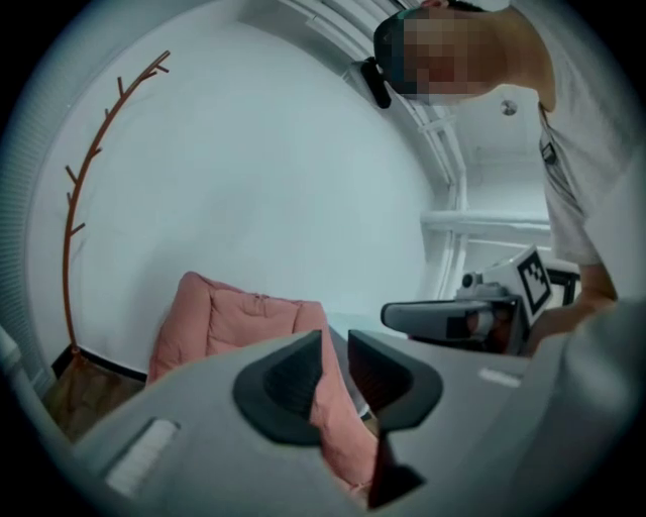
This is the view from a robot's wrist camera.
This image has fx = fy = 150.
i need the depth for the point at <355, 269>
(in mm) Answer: about 1176 mm
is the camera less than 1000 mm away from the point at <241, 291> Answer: yes
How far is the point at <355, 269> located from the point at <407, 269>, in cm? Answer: about 85.8 cm
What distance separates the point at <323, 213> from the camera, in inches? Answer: about 37.3 in
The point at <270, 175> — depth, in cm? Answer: about 73.1 cm
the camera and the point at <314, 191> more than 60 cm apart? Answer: yes
